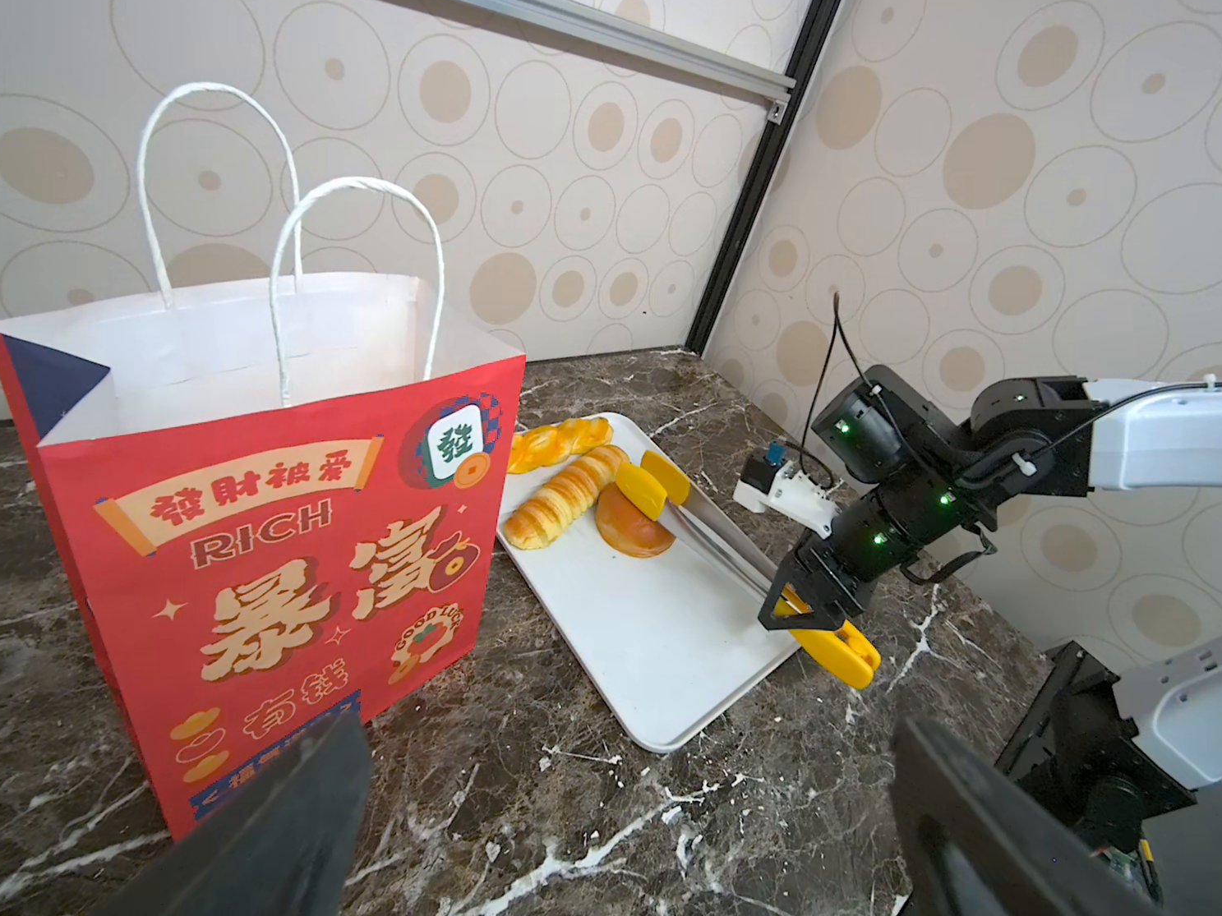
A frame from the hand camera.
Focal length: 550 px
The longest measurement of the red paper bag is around 11.2 inches.
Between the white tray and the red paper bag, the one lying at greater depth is the white tray.
